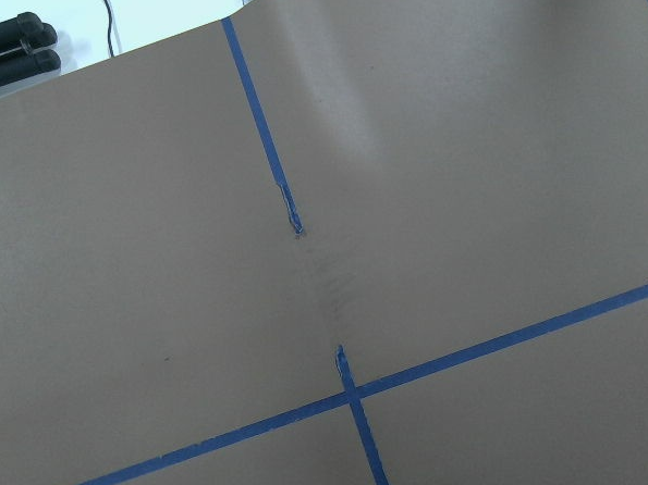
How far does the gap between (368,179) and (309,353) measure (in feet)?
0.549

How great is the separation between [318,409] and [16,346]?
0.927 ft

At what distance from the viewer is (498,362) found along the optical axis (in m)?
0.412

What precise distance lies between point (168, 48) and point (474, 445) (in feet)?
1.582

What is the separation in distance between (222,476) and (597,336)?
327 mm

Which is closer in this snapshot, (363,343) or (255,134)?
(363,343)

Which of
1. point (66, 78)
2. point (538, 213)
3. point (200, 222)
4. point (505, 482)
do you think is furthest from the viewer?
point (66, 78)

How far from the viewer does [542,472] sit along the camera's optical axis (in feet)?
1.264

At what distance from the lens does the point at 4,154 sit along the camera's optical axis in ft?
1.713

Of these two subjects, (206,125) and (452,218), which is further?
(206,125)

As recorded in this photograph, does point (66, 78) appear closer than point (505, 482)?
No

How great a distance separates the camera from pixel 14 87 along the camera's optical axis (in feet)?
2.150

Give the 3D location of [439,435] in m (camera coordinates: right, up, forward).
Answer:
(0.092, -0.155, 0.401)

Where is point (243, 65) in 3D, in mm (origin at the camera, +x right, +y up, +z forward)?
(-82, 180, 521)

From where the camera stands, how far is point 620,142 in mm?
453

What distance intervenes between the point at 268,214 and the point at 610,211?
30.2 cm

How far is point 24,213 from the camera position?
50.1 centimetres

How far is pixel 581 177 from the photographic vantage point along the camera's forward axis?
448 millimetres

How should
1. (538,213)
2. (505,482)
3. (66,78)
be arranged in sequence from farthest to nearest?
(66,78)
(538,213)
(505,482)

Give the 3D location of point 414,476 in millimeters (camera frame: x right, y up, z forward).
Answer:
(71, -185, 395)

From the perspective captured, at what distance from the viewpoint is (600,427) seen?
389 mm

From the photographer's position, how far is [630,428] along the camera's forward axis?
387 millimetres

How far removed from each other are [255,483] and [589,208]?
1.203 feet
